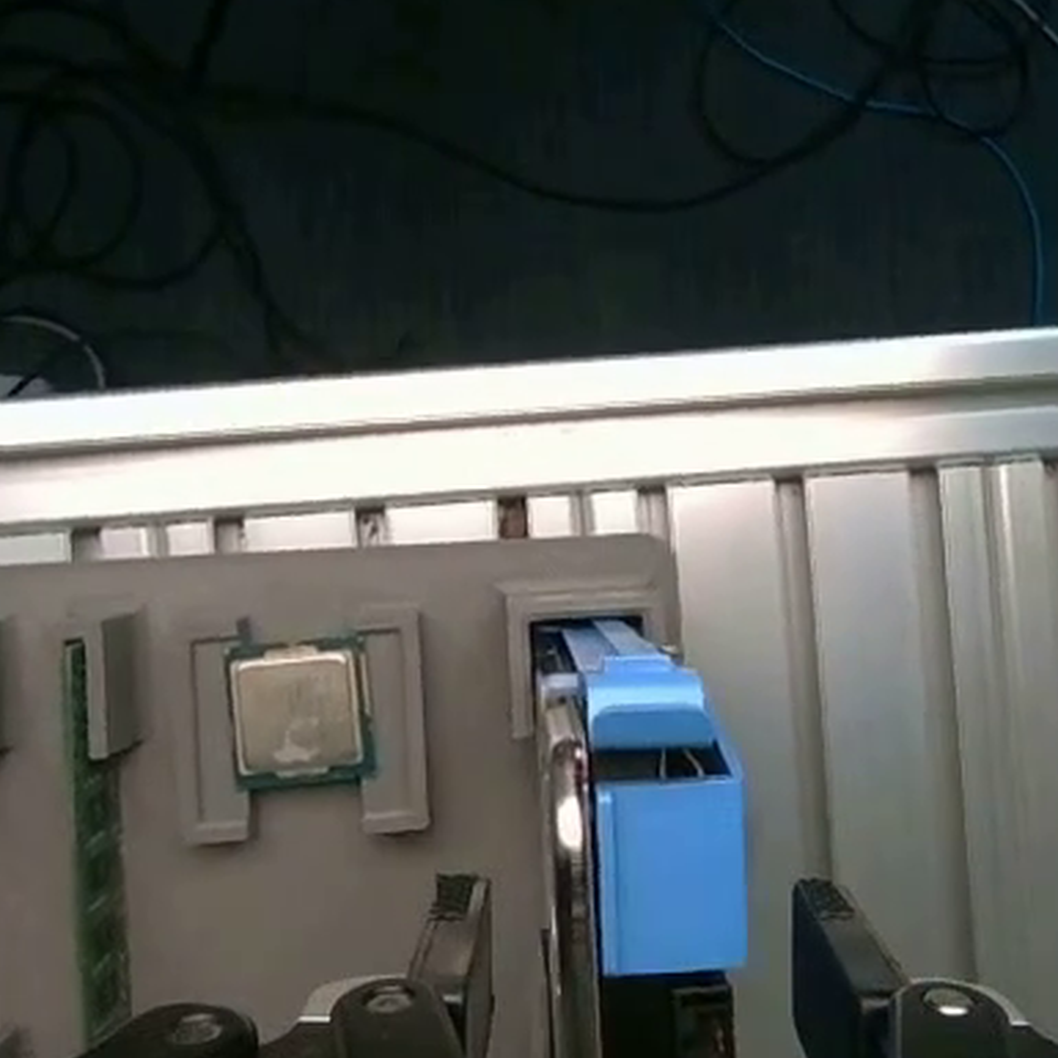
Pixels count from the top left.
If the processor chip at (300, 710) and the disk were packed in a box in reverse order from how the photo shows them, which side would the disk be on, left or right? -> Left
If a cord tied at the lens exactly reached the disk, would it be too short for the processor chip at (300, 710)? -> Yes
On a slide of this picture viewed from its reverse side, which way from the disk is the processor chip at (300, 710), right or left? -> Right
